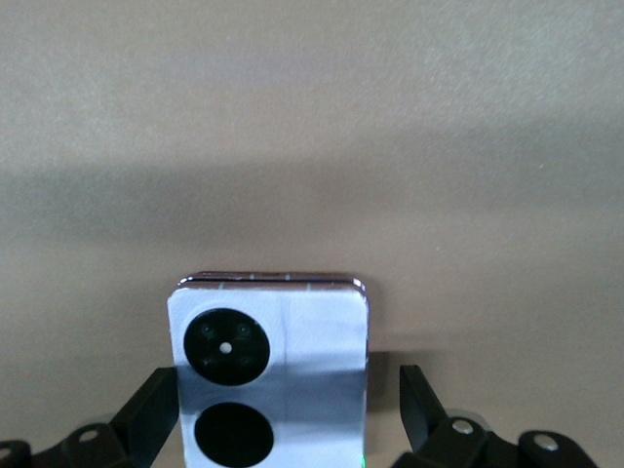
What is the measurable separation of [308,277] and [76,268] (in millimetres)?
94

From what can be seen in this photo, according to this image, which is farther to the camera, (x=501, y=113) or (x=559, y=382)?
(x=559, y=382)

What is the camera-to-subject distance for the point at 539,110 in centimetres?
12.9

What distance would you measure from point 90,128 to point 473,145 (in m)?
0.139

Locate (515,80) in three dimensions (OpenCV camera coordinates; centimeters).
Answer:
(6.8, -5.3, 12.7)

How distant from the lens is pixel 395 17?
0.407ft

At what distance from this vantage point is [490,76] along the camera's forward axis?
127 millimetres

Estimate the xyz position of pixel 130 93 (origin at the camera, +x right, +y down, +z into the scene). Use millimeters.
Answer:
(-66, -51, 133)

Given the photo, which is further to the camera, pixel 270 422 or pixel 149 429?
pixel 270 422

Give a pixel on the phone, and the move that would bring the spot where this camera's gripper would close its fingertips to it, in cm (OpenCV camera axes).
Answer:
(268, 376), offset (-0.6, -0.7, -2.3)

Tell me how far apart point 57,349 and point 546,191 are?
20.7 cm

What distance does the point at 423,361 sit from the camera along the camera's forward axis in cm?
15.5

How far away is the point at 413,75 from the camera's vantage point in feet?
0.421

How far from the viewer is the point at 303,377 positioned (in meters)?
0.141

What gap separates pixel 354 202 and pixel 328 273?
0.097ft

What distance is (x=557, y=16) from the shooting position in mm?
122

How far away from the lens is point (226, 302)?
135mm
